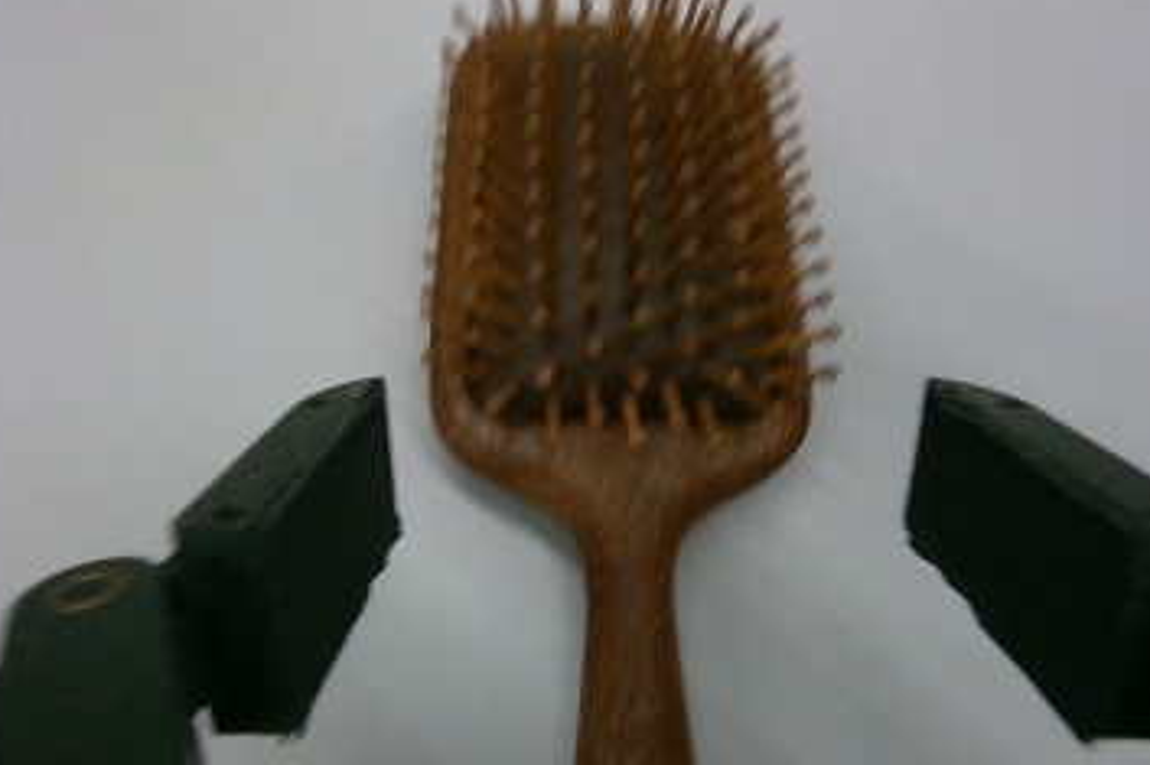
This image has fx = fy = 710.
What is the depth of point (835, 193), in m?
0.194
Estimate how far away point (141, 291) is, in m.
0.168
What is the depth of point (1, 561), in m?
0.142
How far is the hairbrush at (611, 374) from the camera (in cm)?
16.7
